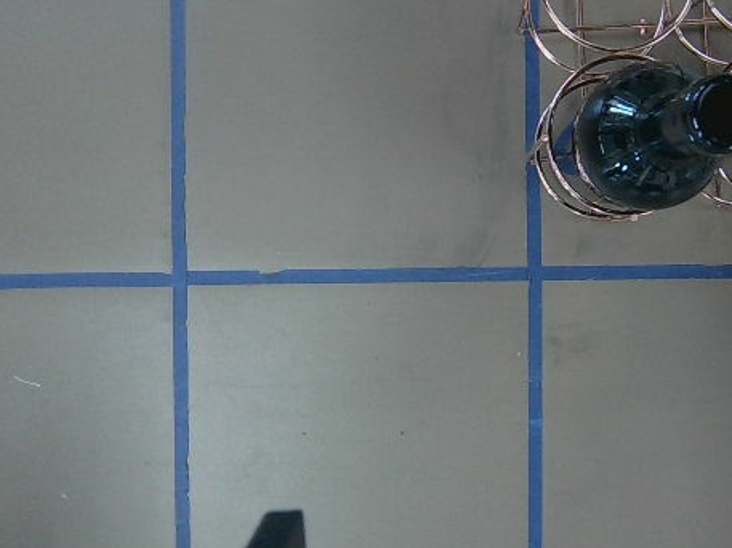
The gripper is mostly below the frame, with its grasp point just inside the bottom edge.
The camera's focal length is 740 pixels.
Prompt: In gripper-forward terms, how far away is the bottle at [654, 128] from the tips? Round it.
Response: ~16 cm

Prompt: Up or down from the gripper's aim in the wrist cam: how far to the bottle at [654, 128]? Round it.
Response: up by 10 cm

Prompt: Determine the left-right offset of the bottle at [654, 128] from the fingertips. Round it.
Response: right by 7 cm

